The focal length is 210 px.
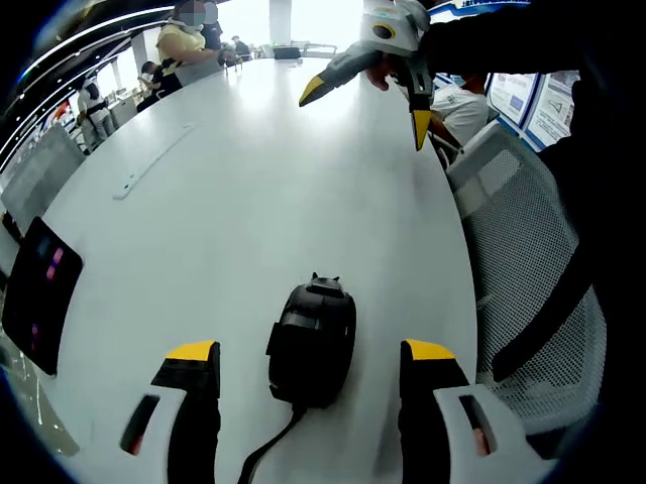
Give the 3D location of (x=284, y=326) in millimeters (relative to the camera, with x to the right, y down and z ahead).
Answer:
(-18, 40, 102)

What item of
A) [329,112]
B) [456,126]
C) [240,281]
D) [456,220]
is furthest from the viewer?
[456,126]

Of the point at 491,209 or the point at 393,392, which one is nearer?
the point at 393,392

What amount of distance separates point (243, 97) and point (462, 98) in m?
1.066

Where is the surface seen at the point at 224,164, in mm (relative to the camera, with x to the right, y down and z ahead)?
(-160, -139, 321)

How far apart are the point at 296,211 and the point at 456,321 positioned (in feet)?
0.786

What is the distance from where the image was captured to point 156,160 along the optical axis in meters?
0.340

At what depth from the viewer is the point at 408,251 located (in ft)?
0.807

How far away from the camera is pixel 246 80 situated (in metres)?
0.723

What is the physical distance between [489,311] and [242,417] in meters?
0.316

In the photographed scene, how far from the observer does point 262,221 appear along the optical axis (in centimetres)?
25.7

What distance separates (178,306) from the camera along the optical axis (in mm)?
188

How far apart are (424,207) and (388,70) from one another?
0.208 m

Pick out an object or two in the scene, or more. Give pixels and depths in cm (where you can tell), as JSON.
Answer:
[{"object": "black cord", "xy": [259, 450]}, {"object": "tape measure", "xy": [314, 337], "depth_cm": 10.1}]

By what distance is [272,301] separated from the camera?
0.665 ft

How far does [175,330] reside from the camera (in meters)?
0.173

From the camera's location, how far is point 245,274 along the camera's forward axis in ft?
0.709

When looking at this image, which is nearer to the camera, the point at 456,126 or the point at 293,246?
the point at 293,246
